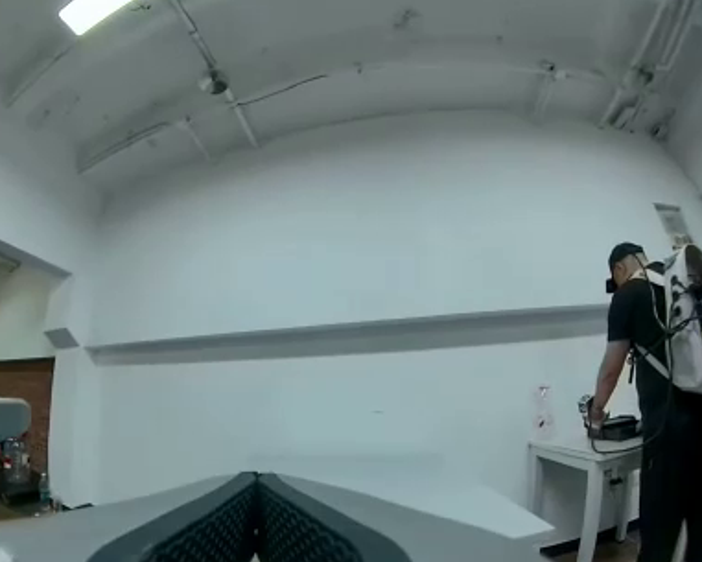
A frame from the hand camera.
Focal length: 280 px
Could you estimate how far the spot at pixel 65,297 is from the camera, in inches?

Roughly 57.9 in

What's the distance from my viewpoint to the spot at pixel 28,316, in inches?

Roughly 66.7 in

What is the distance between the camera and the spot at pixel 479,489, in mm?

Roughly 1232 mm

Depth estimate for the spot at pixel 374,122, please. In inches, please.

Roughly 80.3 in

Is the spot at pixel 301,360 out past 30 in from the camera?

Yes

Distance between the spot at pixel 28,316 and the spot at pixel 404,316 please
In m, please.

Roughly 3.660 m

